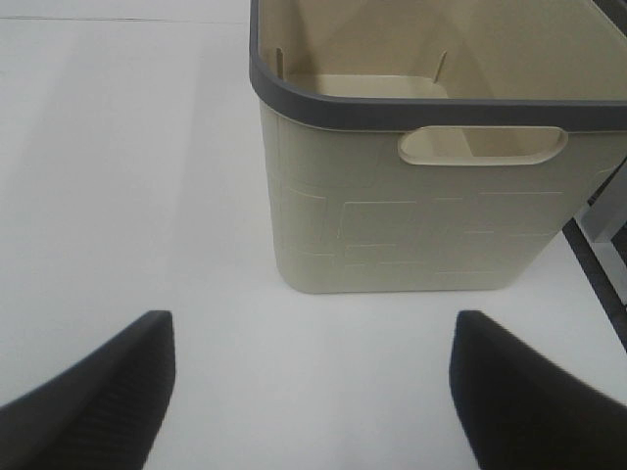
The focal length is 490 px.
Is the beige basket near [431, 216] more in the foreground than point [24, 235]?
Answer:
Yes.
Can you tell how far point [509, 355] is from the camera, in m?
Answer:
Approximately 0.094 m.
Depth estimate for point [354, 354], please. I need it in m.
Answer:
Approximately 0.379 m.
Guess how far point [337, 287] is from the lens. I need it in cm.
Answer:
Approximately 38.2 cm.
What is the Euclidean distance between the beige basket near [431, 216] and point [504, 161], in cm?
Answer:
Approximately 5.8 cm.
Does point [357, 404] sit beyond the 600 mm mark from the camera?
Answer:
No.
